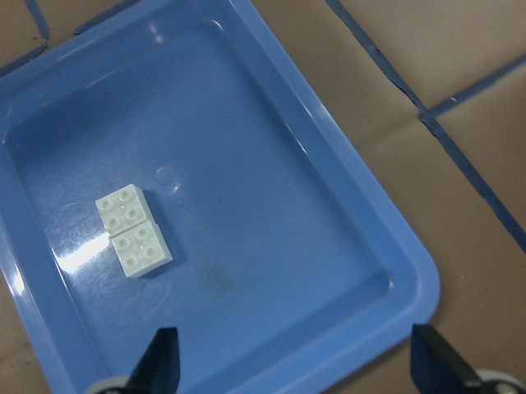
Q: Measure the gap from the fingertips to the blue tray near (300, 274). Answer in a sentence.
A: The distance separating the blue tray from the fingertips is 0.128 m.
